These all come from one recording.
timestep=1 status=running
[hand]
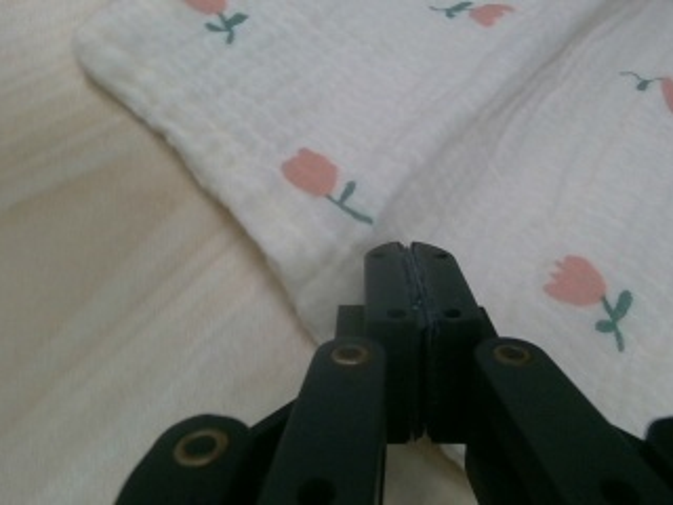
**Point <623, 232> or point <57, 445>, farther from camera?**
Point <623, 232> is further away.

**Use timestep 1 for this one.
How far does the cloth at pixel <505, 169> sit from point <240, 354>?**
About 9.6 cm.

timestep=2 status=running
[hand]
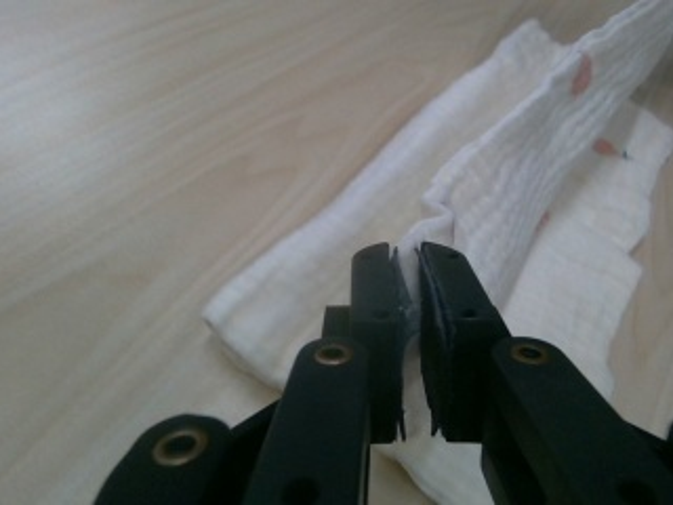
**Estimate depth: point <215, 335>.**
About 14.8 cm from the camera.

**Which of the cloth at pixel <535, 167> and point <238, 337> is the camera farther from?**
The cloth at pixel <535, 167>.

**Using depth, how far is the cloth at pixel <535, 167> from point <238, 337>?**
Straight line: 15.6 cm.

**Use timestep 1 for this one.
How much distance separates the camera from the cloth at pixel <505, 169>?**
Depth: 14.1 cm.

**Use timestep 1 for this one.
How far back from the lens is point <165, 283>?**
I'd estimate 11.0 cm.

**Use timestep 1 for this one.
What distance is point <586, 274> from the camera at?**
12.1 cm, roughly.

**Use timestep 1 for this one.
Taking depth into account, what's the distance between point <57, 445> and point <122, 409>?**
It comes to 1.3 cm.

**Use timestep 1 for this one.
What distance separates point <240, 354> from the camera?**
Looks like 10.6 cm.

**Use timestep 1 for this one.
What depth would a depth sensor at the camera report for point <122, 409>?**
The camera is 9.7 cm from point <122, 409>.

